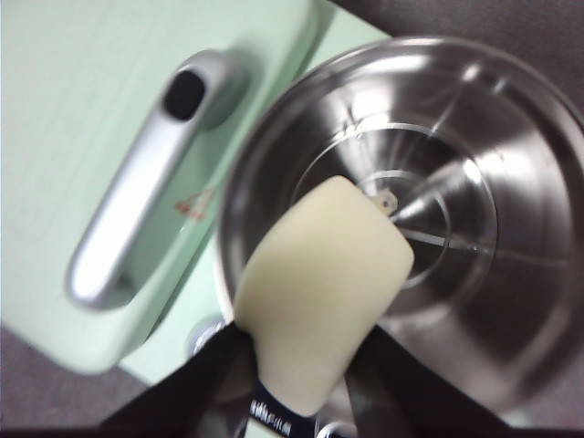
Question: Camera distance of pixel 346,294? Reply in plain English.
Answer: By my estimate, pixel 346,294 is 10.1 centimetres from the camera.

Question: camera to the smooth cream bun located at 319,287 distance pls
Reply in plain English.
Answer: In camera coordinates, the smooth cream bun located at 319,287 has a depth of 10.1 centimetres.

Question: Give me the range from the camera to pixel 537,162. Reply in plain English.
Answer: The distance from the camera to pixel 537,162 is 17.1 centimetres.

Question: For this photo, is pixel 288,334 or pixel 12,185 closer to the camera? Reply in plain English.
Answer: Of pixel 288,334 and pixel 12,185, the one in front from the camera's view is pixel 288,334.

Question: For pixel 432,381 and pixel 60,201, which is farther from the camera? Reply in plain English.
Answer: Between pixel 432,381 and pixel 60,201, the one lying at greater depth is pixel 60,201.

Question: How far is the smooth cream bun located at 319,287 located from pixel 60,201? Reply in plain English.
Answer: Measured in 3D, the distance from the smooth cream bun located at 319,287 to pixel 60,201 is 18.8 centimetres.

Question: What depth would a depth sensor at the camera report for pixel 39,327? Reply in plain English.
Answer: Pixel 39,327 sits 23.8 centimetres from the camera.

